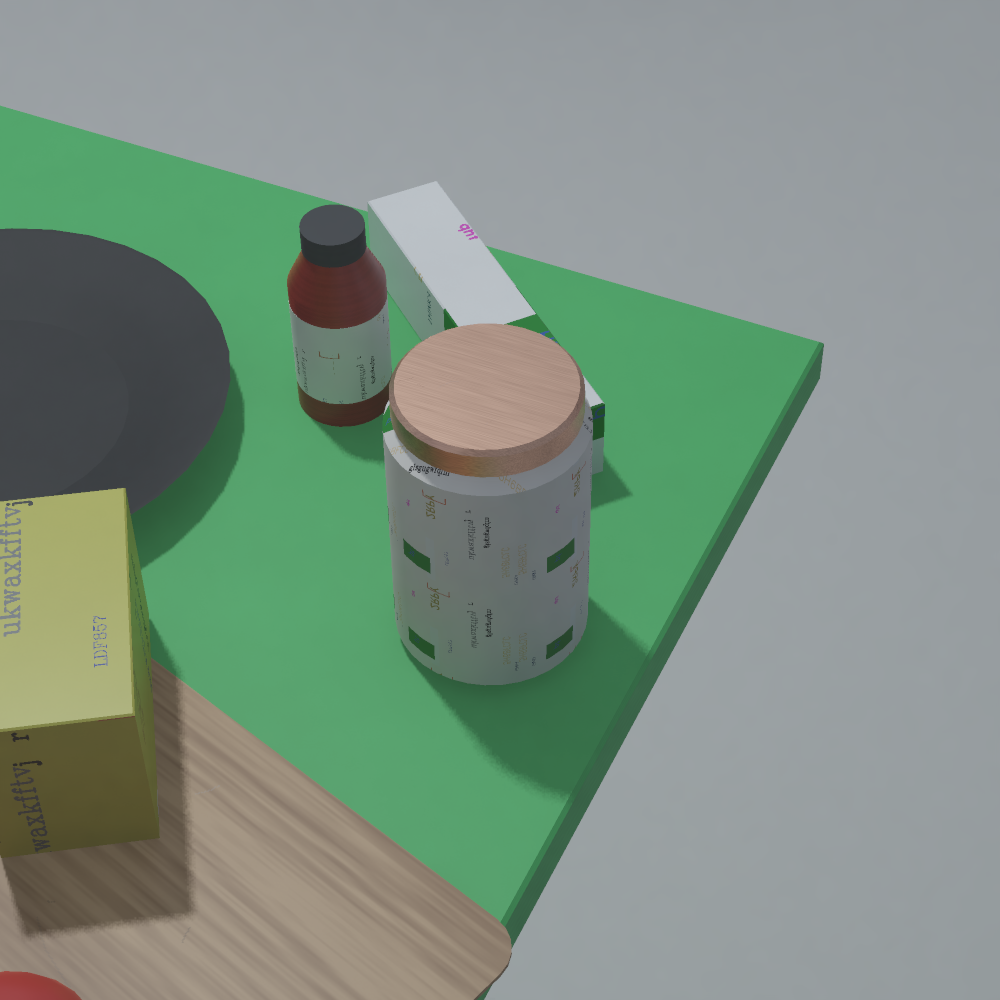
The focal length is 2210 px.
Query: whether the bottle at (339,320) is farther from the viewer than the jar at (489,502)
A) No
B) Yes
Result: B
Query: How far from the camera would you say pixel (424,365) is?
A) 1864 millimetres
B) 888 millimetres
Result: B
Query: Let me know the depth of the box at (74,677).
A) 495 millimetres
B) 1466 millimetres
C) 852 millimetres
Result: C
